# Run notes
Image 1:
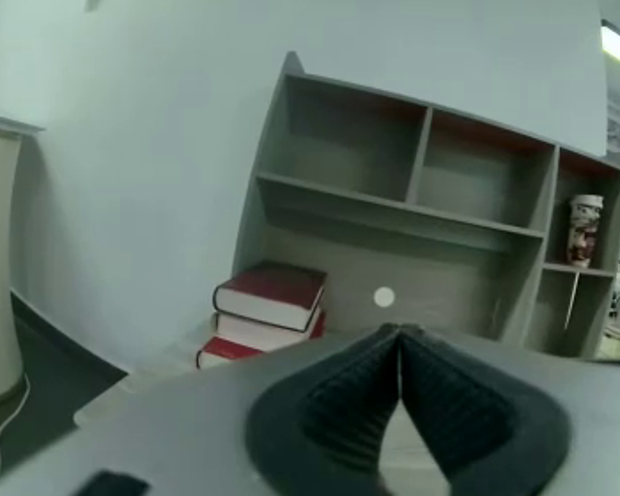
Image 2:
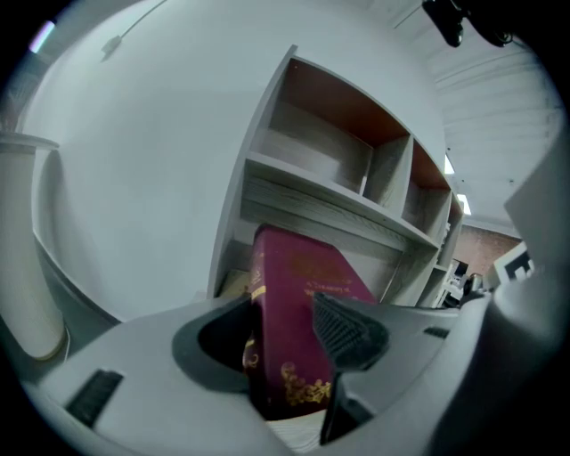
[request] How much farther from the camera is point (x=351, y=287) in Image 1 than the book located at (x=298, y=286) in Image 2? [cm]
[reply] 51.9
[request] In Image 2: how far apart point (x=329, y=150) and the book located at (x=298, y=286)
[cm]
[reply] 32.9
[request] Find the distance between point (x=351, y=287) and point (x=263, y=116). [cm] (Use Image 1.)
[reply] 46.5
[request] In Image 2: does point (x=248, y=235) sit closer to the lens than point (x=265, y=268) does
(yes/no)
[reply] No.
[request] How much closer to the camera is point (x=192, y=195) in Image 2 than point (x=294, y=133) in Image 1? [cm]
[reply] 33.5
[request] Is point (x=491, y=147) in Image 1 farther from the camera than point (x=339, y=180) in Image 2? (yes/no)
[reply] Yes.
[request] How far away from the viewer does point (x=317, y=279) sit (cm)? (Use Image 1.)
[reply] 57.8
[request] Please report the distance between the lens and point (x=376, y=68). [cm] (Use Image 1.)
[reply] 55.3
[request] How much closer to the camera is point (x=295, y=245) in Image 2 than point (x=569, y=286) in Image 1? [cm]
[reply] 35.9
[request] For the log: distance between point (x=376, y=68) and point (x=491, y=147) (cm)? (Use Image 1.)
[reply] 35.7
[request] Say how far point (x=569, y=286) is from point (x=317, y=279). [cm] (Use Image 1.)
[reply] 68.0
